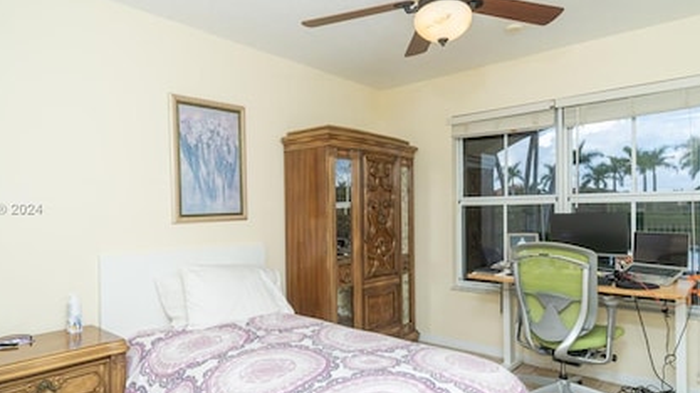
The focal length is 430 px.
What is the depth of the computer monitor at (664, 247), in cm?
299.2
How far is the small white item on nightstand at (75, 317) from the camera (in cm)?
232.0
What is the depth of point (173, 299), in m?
2.74
